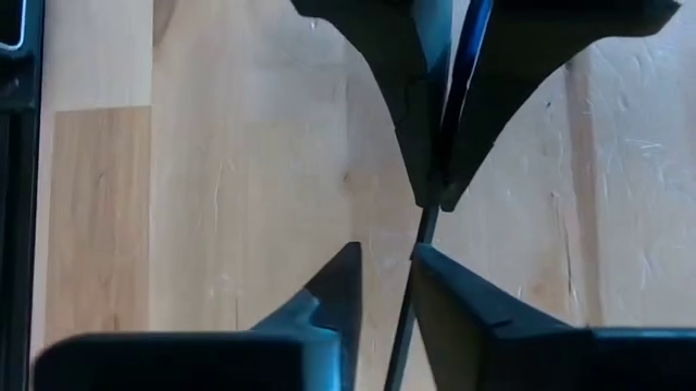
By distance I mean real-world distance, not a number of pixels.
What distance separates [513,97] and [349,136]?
3.19 inches

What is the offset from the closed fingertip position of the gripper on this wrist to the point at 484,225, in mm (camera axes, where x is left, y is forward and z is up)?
(-42, 33, 7)

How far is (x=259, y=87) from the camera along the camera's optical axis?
15.6cm

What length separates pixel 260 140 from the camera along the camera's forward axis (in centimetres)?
15.3

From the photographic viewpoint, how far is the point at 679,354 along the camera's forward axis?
1.39 inches

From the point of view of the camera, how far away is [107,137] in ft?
0.520

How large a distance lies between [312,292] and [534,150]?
0.379 feet

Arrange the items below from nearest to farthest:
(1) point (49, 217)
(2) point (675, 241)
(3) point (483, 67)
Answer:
(3) point (483, 67) → (2) point (675, 241) → (1) point (49, 217)

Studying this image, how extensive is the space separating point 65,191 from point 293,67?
0.383ft

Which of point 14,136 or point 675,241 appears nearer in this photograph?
point 675,241

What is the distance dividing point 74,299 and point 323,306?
147 millimetres

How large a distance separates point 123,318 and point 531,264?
0.562 feet

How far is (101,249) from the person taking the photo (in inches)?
6.04

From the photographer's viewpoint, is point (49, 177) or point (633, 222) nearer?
point (633, 222)

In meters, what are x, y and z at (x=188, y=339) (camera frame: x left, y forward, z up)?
(0.017, 0.035, -0.014)

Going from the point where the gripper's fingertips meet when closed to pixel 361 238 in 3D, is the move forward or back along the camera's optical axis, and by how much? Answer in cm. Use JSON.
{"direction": "forward", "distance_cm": 3.6}

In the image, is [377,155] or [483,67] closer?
[483,67]

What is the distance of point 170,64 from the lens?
0.160 m

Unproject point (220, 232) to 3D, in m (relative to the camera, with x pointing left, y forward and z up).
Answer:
(0.057, 0.150, -0.015)

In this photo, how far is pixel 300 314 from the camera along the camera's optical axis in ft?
0.208

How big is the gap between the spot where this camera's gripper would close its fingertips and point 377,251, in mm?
35

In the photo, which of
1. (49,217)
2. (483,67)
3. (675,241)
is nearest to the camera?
(483,67)

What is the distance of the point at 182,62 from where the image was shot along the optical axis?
160 mm

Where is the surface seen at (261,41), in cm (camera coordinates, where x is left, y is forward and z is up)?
(4.2, 15.8, 7.0)

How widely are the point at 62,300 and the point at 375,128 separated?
0.510ft

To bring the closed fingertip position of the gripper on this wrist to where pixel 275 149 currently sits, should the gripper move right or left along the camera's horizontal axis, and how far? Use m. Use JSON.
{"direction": "left", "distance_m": 0.045}

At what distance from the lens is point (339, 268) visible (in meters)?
0.084
